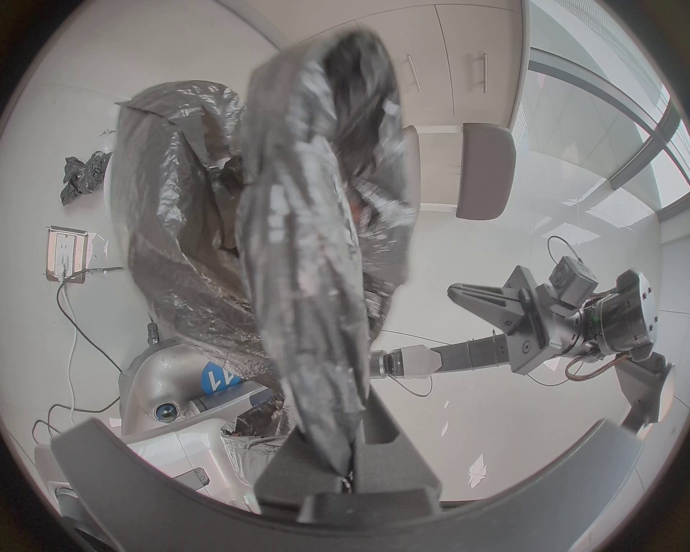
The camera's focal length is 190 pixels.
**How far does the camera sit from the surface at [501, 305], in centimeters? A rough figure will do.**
14 centimeters.

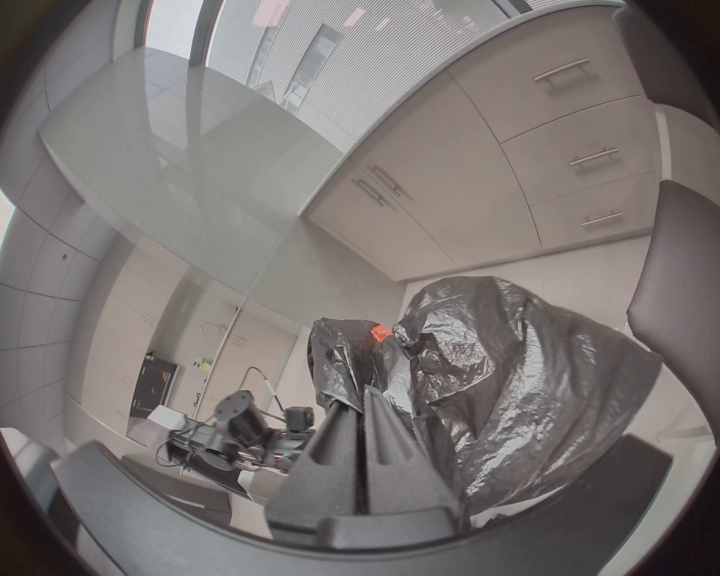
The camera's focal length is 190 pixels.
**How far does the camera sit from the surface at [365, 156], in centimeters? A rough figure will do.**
52 centimeters.

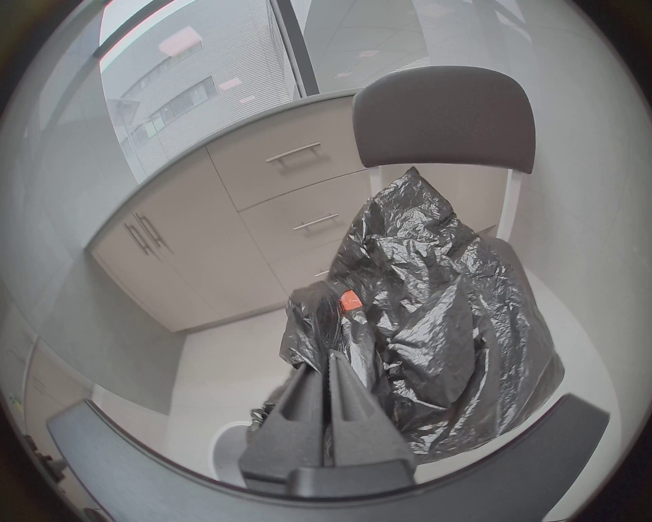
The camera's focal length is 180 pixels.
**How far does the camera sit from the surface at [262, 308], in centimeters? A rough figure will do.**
90 centimeters.

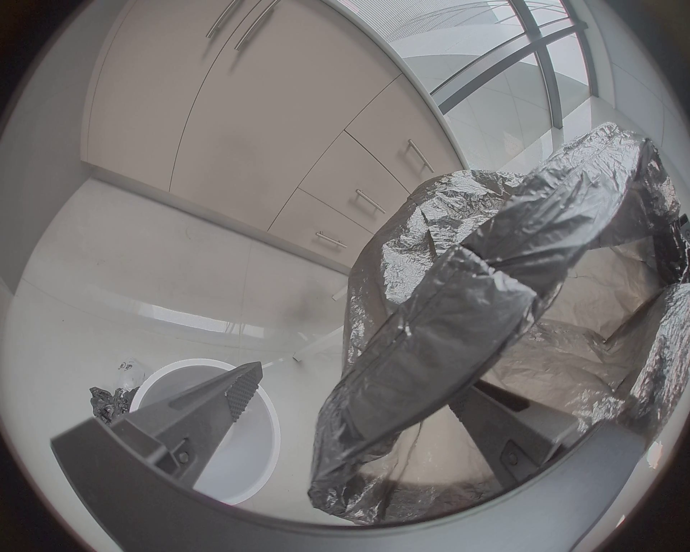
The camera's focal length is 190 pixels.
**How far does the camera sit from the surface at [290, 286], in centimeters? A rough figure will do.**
76 centimeters.

